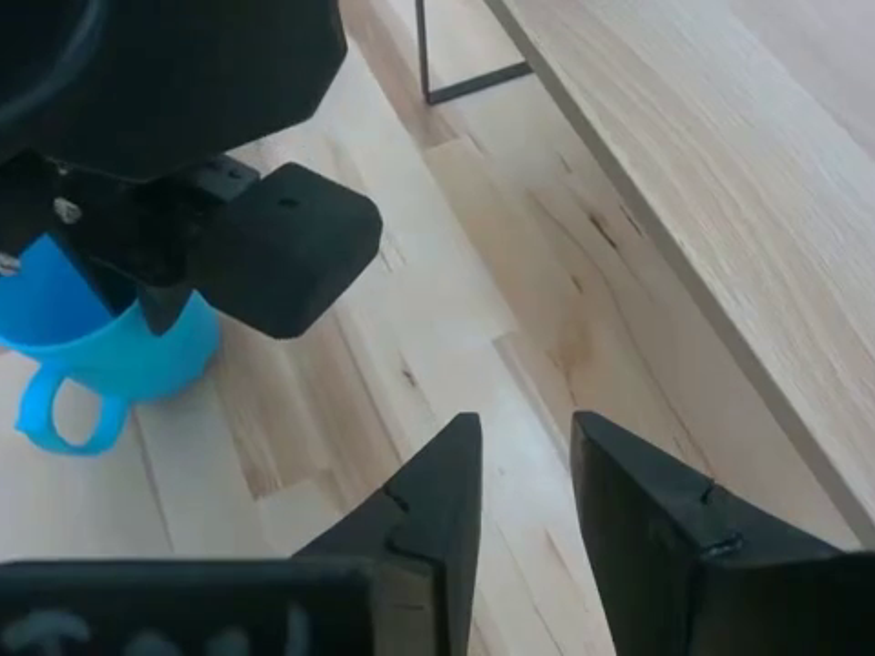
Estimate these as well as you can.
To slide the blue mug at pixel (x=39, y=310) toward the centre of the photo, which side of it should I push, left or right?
left
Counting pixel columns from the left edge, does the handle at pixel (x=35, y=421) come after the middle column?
no
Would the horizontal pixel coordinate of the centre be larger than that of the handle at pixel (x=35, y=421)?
yes
